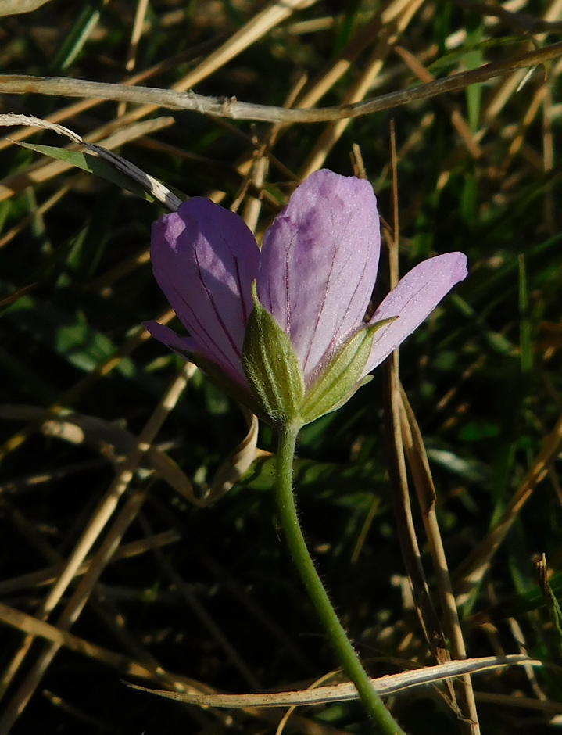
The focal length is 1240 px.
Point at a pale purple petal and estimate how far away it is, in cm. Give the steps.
Pixel: (321, 263)
Edge pixels: (306, 379), (337, 174)
Size in the image = √((337 − 306)² + (379 − 174)²) = 207 px
Real size ≈ 1.3 cm
Depth = focal length × real size / size in the image = 1240 × 1.3 / 207 = 7.8 cm
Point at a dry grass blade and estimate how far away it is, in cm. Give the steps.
Pixel: (400, 464)
Edge pixels: (392, 124), (451, 691)
Size in the image = √((451 − 392)² + (691 − 124)²) = 570 px
Real size ≈ 4.3 cm
Depth = focal length × real size / size in the image = 1240 × 4.3 / 570 = 9.4 cm
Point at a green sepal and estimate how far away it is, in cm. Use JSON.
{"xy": [272, 367], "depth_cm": 7.9}
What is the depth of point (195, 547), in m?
0.101
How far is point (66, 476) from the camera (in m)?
0.109
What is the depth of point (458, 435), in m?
0.110
